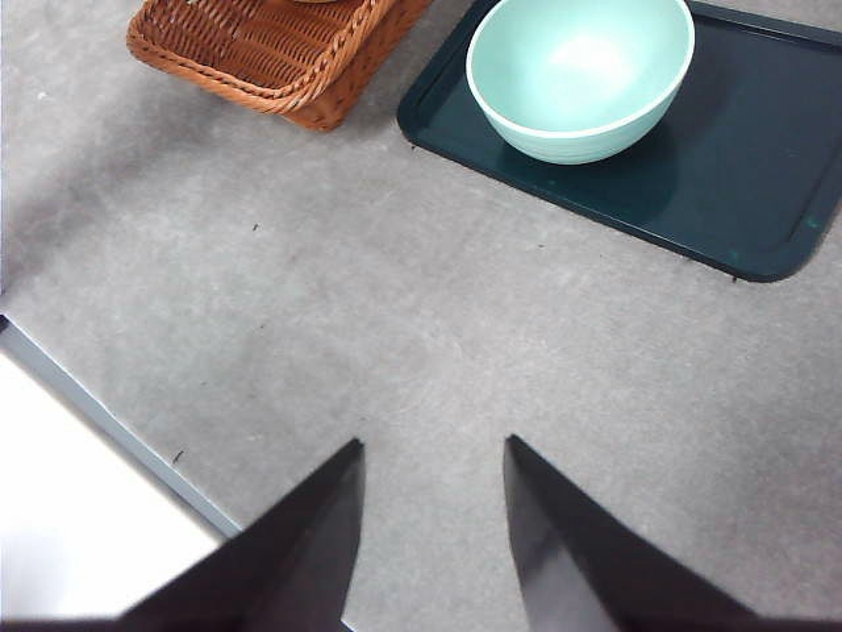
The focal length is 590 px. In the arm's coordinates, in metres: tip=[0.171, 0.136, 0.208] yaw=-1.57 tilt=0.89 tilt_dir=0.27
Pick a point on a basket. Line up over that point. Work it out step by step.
Basket: pixel (296, 59)
Spot straight below the gripper: (553, 550)
Offset right in the image ≈ -0.160 m
Offset up in the image ≈ 0.349 m
Image right, in the arm's axes = (cos(yaw), sin(yaw)) = (cos(-1.57), sin(-1.57)) = (0.001, -1.000)
Image up, in the arm's axes = (-sin(yaw), cos(yaw)) = (1.000, 0.001)
Move = offset right · image right + offset up · image up = -0.160 · (0.001, -1.000) + 0.349 · (1.000, 0.001) = (0.349, 0.160) m
New position = tip + move = (0.171, 0.136) + (0.349, 0.160) = (0.520, 0.296) m
Distance to move = √(0.349² + 0.160²) = 0.384 m
Lined up to begin with (within 0.02 m)? 0.384 ≥ 0.02, so no
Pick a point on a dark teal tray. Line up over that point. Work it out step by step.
Dark teal tray: pixel (732, 184)
Spot straight below the gripper: (553, 550)
Offset right in the image ≈ 0.113 m
Offset up in the image ≈ 0.184 m
Image right, in the arm's axes = (cos(yaw), sin(yaw)) = (cos(-1.57), sin(-1.57)) = (0.001, -1.000)
Image up, in the arm's axes = (-sin(yaw), cos(yaw)) = (1.000, 0.001)
Move = offset right · image right + offset up · image up = 0.113 · (0.001, -1.000) + 0.184 · (1.000, 0.001) = (0.184, -0.113) m
New position = tip + move = (0.171, 0.136) + (0.184, -0.113) = (0.355, 0.023) m
Distance to move = √(0.184² + (-0.113)²) = 0.216 m
Lined up to begin with (within 0.02 m)? 0.216 ≥ 0.02, so no
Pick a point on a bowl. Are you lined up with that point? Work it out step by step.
Bowl: pixel (574, 78)
Spot straight below the gripper: (553, 550)
Offset right in the image ≈ 0.039 m
Offset up in the image ≈ 0.277 m
Image right, in the arm's axes = (cos(yaw), sin(yaw)) = (cos(-1.57), sin(-1.57)) = (0.001, -1.000)
Image up, in the arm's axes = (-sin(yaw), cos(yaw)) = (1.000, 0.001)
Move = offset right · image right + offset up · image up = 0.039 · (0.001, -1.000) + 0.277 · (1.000, 0.001) = (0.277, -0.039) m
New position = tip + move = (0.171, 0.136) + (0.277, -0.039) = (0.448, 0.097) m
Distance to move = √(0.277² + (-0.039)²) = 0.280 m
Lined up (within 0.02 m)? 0.280 ≥ 0.02, so no
